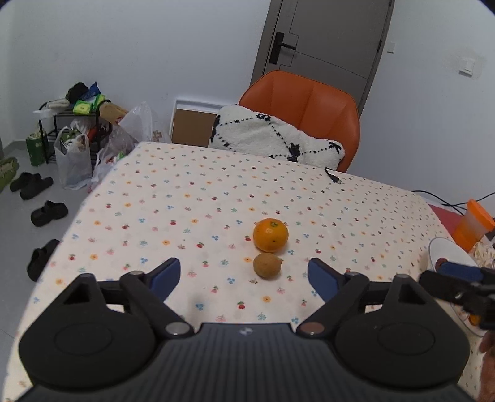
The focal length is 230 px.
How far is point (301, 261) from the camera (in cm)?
24.3
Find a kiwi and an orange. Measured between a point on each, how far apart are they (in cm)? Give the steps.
Kiwi: at (267, 265), depth: about 20.8 cm
Orange: at (271, 234), depth: about 22.8 cm
Difference across the image: about 2.7 cm
Depth difference = 22.8 - 20.8 = 2.0 cm
Straight-line distance = sqrt(difference across the image^2 + depth difference^2) = sqrt(2.7^2 + 2.0^2) = 3.4 cm
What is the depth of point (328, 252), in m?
0.262
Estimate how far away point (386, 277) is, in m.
0.245
